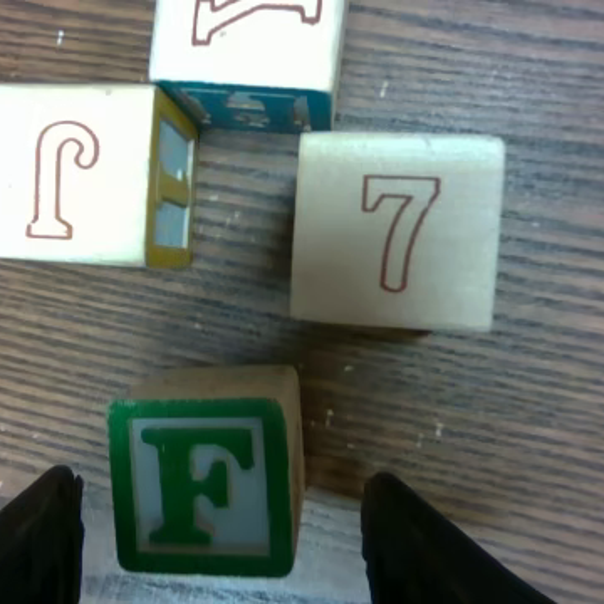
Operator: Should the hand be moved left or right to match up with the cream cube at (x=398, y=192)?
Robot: right
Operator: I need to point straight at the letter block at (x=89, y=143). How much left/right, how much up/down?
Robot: left: 2.4 cm, then up: 5.7 cm
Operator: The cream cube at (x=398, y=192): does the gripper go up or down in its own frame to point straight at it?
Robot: up
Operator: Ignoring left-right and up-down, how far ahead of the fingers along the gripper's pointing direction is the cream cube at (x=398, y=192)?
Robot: ~0.9 cm
